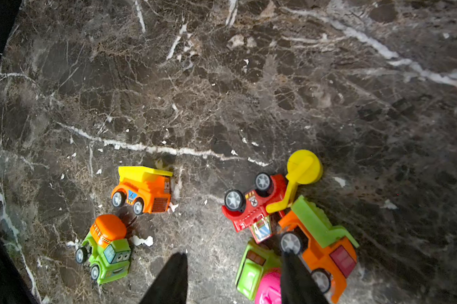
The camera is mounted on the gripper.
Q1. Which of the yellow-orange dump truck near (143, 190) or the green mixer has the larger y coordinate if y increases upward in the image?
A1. the yellow-orange dump truck

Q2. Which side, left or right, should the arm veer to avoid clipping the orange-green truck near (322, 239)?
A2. left

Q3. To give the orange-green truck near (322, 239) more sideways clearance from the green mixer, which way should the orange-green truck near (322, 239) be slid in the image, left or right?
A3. right

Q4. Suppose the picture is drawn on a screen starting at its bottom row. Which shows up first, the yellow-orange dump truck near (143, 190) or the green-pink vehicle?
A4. the green-pink vehicle

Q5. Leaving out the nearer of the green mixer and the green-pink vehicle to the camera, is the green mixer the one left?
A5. yes

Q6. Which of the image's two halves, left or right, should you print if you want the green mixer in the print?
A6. left

